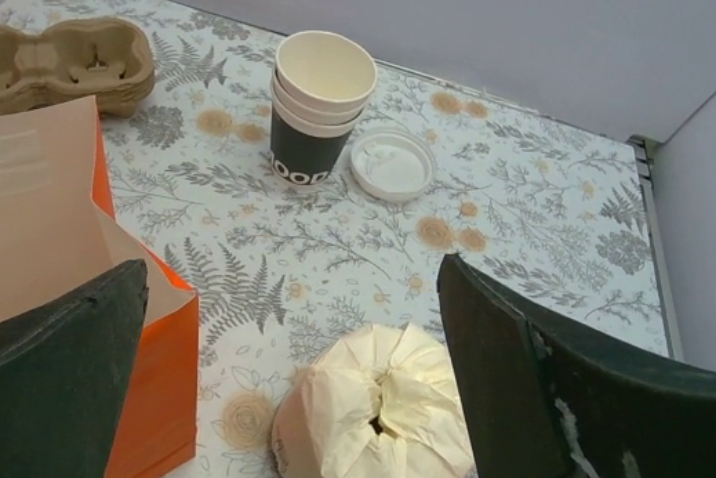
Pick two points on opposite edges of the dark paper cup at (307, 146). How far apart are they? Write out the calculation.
Physical size ≈ 6.7 cm
Edges: (271, 138), (339, 154)
Size in pixels = √((339 - 271)² + (154 - 138)²) = 70 px
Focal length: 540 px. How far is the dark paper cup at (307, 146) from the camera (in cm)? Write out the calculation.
Depth = focal length · physical size / size in pixels = 540 · 6.7 / 70 = 51.7 cm
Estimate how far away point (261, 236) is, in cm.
51.9
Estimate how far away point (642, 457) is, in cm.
6.3
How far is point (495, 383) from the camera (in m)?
0.108
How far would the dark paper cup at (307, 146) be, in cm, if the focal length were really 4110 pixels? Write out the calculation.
Depth = focal length · physical size / size in pixels = 4110 · 6.7 / 70 = 393.4 cm
